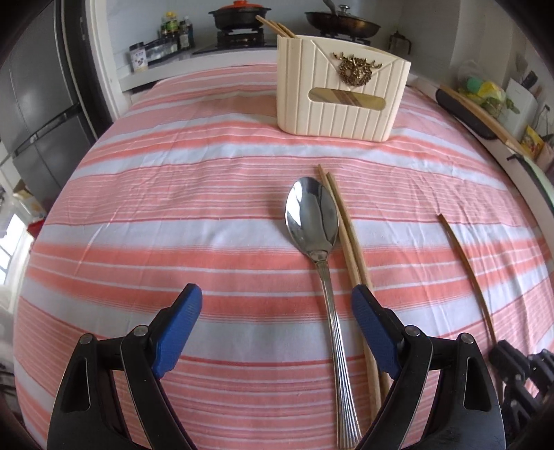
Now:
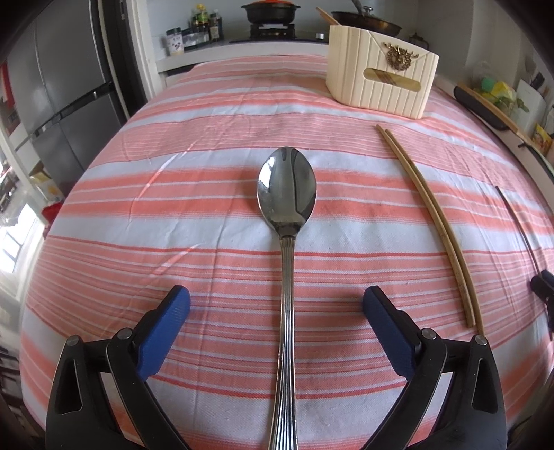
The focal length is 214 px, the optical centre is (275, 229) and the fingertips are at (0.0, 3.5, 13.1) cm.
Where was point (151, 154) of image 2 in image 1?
[86, 219]
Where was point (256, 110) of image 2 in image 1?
[184, 157]
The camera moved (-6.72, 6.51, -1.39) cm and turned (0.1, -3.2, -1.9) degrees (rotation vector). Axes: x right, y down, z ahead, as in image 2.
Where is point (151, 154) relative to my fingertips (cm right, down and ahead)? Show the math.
In image 1: (86, 219)
Lens distortion: too large to triangulate
Depth ~ 19.4 cm
Right of the camera ~ -13.4 cm
Down from the camera ~ -8.0 cm
Offset = (right, down, depth) - fingertips = (-13.4, -8.0, 19.4) - (0.0, 3.5, 13.1) = (-13.4, -11.5, 6.3) cm
Between the fingers? no
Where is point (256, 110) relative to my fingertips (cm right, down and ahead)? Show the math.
In image 1: (184, 157)
Lens distortion: too large to triangulate
Depth ~ 24.0 cm
Right of the camera ~ -2.4 cm
Down from the camera ~ -14.9 cm
Offset = (right, down, depth) - fingertips = (-2.4, -14.9, 24.0) - (0.0, 3.5, 13.1) = (-2.4, -18.4, 10.9) cm
Between the fingers? no
